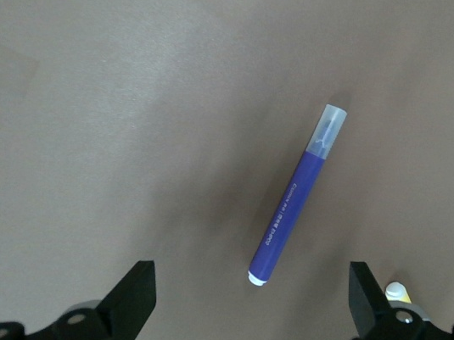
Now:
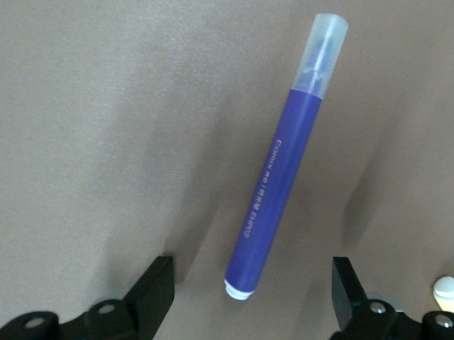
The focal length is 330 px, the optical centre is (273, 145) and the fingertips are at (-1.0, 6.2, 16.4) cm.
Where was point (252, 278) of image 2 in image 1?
[268, 272]
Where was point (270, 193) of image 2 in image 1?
[285, 218]
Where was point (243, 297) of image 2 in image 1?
[261, 284]
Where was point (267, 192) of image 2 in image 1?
[284, 217]
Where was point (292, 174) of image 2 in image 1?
[301, 206]
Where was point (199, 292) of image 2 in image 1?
[224, 278]
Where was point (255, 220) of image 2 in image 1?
[274, 234]
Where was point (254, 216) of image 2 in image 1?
[273, 231]
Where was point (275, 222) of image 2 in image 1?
[286, 237]
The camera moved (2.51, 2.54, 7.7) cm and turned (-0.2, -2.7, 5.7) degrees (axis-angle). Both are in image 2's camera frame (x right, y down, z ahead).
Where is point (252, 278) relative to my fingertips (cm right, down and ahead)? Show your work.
Same point in image 1: (268, 272)
Lens distortion: small
With the camera's turn undone = (268, 272) rotated by (0.2, 2.7, -5.7) degrees = (296, 270)
Parallax in x = 296 - 252 = 44 px
Pixels from centre = 296 - 273 = 23 px
Depth = (focal length * move right - pixels from centre * move ahead) / parallax = (330 * 2.51 - 23 * 7.7) / 44 = (828.3 - 177.1) / 44 = 651.2 / 44 = 14.8 cm
Right of the camera = (x - centre x) * depth / focal length = (252 - 273) * 14.8 / 330 = -0.9 cm
Down from the camera = (y - centre y) * depth / focal length = (278 - 145) * 14.8 / 330 = 6.0 cm
From the fingertips = (right, down, depth) - fingertips = (-0.9, 6.0, 14.8) - (-1.0, 6.2, 16.4) = (0.1, -0.2, -1.6) cm
If I closed now, would that point be between the fingertips? yes
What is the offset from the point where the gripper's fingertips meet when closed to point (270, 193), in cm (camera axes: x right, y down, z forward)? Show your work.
Same point in image 1: (285, 218)
Lens distortion: small
With the camera's turn undone = (285, 218) rotated by (0.2, 2.7, -5.7) degrees = (308, 215)
Parallax in x = 308 - 270 = 38 px
Pixels from centre = 308 - 273 = 35 px
Depth = (focal length * move right - pixels from centre * move ahead) / parallax = (330 * 2.51 - 35 * 7.7) / 38 = (828.3 - 269.5) / 38 = 558.8 / 38 = 14.7 cm
Right of the camera = (x - centre x) * depth / focal length = (270 - 273) * 14.7 / 330 = -0.1 cm
Down from the camera = (y - centre y) * depth / focal length = (193 - 145) * 14.7 / 330 = 2.1 cm
From the fingertips = (right, down, depth) - fingertips = (-0.1, 2.1, 14.7) - (-1.0, 6.2, 16.4) = (0.9, -4.1, -1.7) cm
If I closed now, would that point be between the fingertips? no
